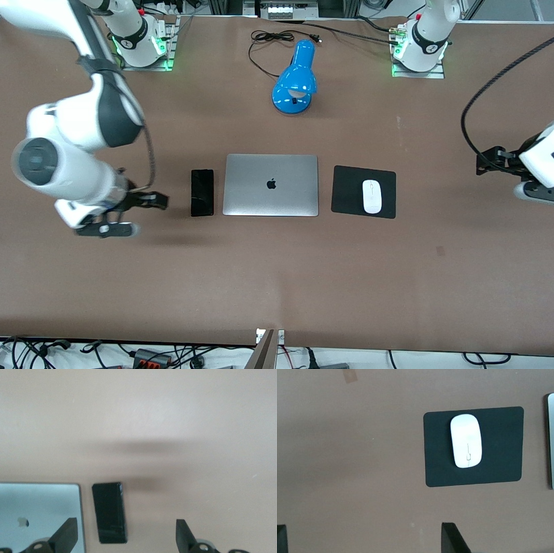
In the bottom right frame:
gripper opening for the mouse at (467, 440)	0.06 meters
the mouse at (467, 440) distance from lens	0.52 meters
